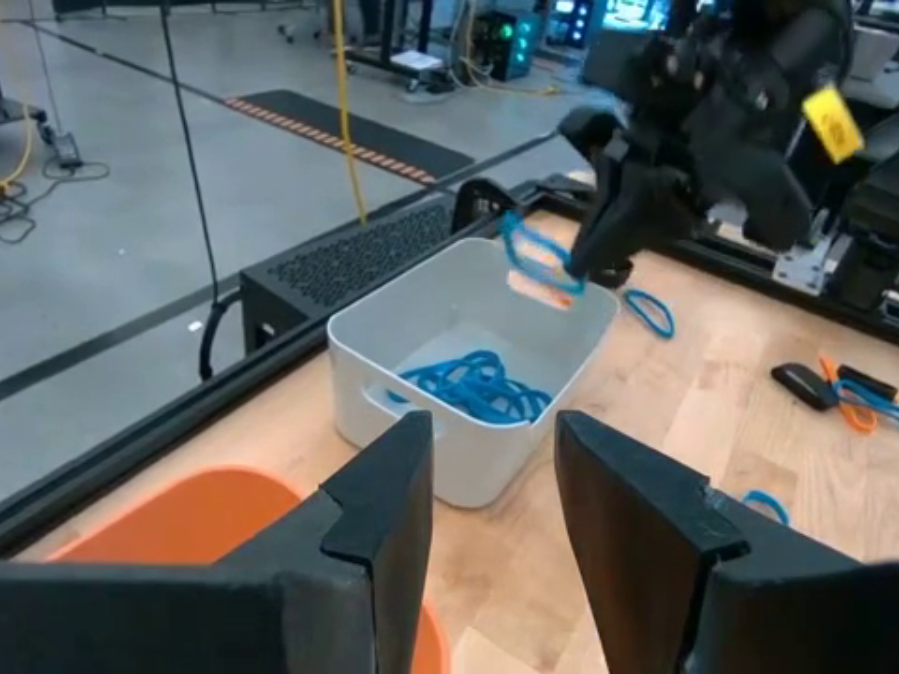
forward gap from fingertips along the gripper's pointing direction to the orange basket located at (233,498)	5.5 inches
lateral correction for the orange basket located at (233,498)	left
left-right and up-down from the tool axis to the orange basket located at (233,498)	left 4.1 inches; down 4.2 inches
